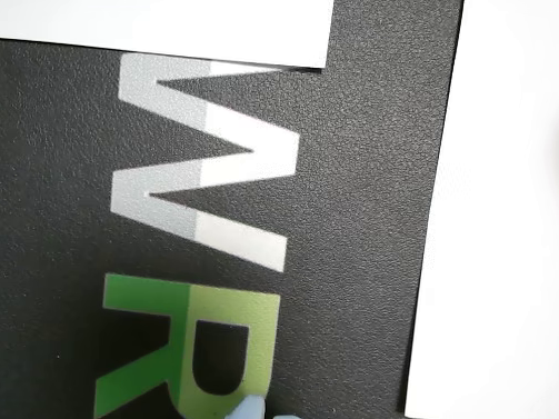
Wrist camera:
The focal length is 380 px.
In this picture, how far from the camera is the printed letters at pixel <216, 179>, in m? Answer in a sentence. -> The z-distance from the camera to the printed letters at pixel <216, 179> is 0.094 m.
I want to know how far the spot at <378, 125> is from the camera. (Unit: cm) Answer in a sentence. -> The camera sees the spot at <378, 125> at a depth of 9.5 cm.
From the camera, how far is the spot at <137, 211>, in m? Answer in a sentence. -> In camera coordinates, the spot at <137, 211> has a depth of 0.094 m.
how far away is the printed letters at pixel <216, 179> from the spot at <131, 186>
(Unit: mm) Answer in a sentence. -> The distance separating the spot at <131, 186> and the printed letters at pixel <216, 179> is roughly 21 mm.
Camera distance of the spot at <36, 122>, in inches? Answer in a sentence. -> From the lens, the spot at <36, 122> is about 3.7 in away.
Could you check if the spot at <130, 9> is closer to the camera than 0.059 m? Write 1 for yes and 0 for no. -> 0
